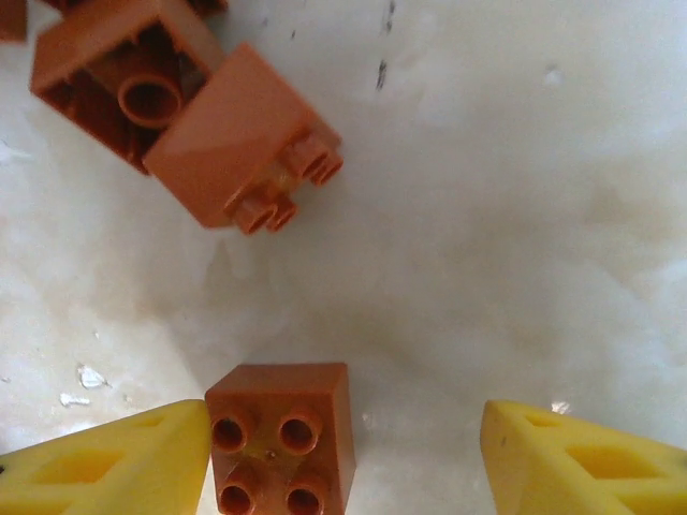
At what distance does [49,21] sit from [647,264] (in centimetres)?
17.0

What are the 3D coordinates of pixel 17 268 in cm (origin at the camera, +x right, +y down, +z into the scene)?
(-10.0, 0.2, 12.8)

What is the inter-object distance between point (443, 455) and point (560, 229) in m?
0.065

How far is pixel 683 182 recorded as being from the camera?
9.4 centimetres

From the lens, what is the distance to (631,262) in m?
0.098

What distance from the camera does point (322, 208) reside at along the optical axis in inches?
4.32

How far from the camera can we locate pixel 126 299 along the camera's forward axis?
0.122m

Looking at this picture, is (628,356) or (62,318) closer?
(628,356)

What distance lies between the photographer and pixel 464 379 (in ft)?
0.353

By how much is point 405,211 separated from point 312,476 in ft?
0.217

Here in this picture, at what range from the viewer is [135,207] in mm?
119

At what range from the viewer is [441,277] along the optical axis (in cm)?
10.6

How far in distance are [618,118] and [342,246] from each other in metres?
0.071

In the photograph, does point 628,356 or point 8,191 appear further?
point 8,191

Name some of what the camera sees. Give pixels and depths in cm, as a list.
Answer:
- tabletop (515, 215): 10.1 cm

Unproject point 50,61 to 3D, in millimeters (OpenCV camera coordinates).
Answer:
(-57, -39, 81)

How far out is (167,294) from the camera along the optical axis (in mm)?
120
